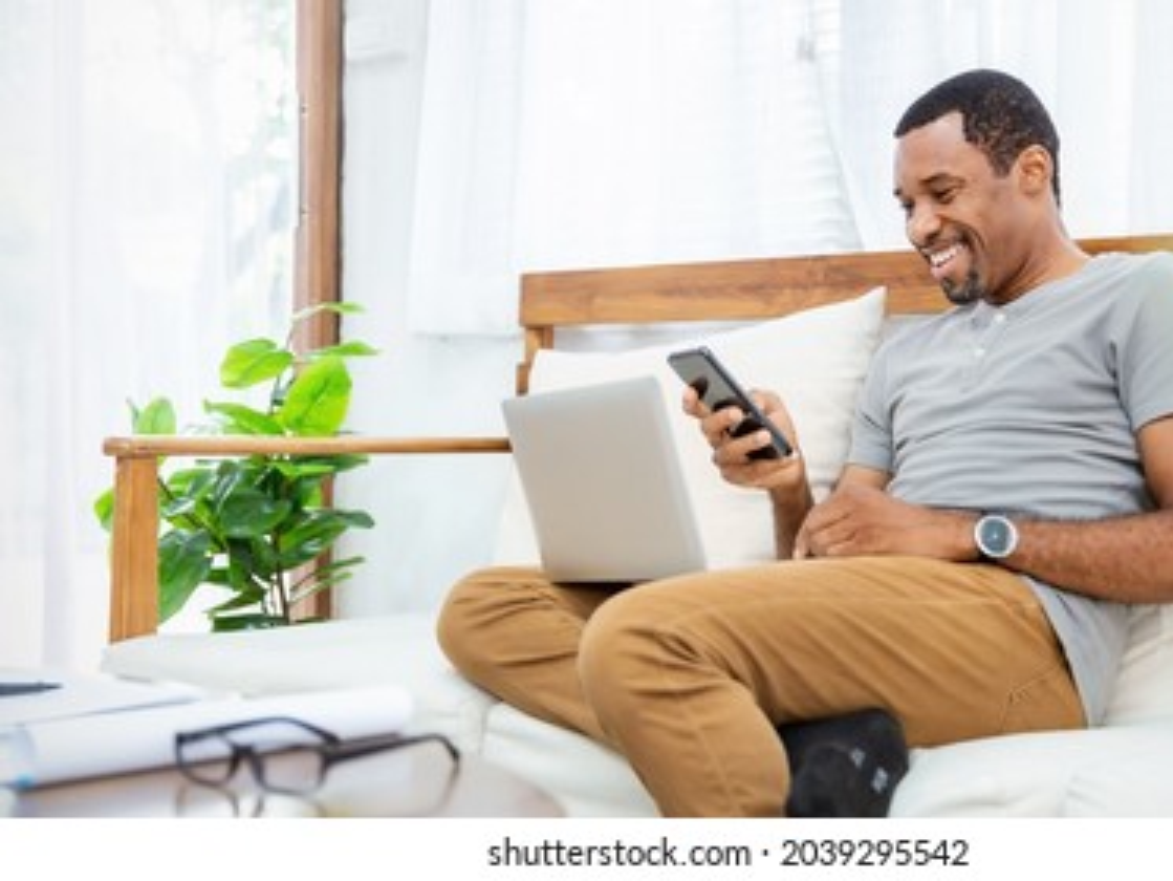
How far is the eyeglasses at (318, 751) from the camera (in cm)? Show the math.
Endpoints: (172, 748), (458, 769)
Physical size ≈ 12.8 cm
Size in the image = √((458 − 172)² + (769 − 748)²) = 287 px
Focal length ≈ 1330 px
Distance from the camera = focal length × physical size / size in the image = 1330 × 12.8 / 287 = 59.3 cm
